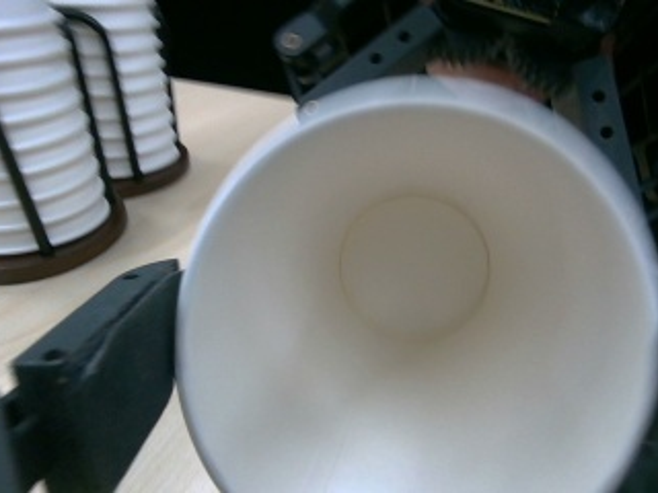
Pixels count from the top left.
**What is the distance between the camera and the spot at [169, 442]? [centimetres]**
18.5 cm

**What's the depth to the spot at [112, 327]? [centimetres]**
6.8 cm

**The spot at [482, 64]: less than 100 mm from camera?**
no

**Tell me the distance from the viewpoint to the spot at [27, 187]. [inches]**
9.7 in

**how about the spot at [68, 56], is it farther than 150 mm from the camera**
yes

